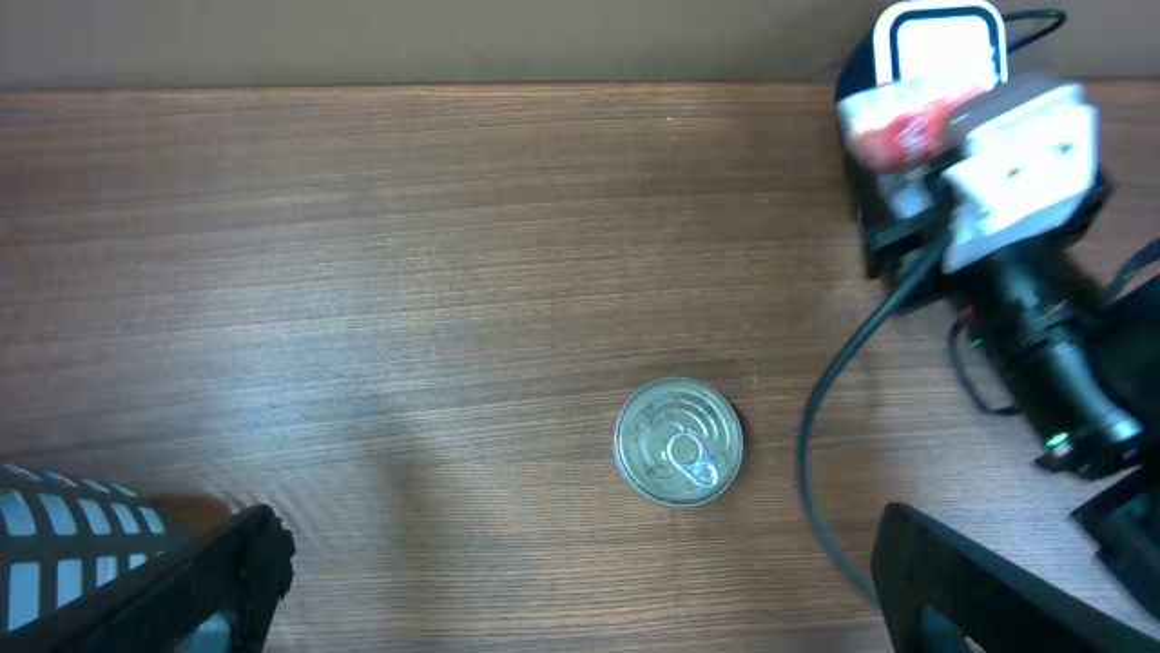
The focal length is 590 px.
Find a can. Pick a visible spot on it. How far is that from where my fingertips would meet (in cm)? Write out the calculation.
Where the fingertips would meet: pixel (575, 535), depth ≈ 9.5 cm
Can: pixel (678, 425), depth ≈ 34.8 cm
Forward = object depth - fingertip depth = 34.8 - 9.5 = 25.3 cm
Right of the fingertips ≈ 5.8 cm
Down from the fingertips ≈ 2.4 cm
Straight-line distance = sqrt(forward^2 + right^2 + down^2) = sqrt(25.3^2 + 5.8^2 + 2.4^2) = 26.1 cm
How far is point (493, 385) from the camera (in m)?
0.38
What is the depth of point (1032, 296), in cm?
26.3
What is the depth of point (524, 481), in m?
0.37
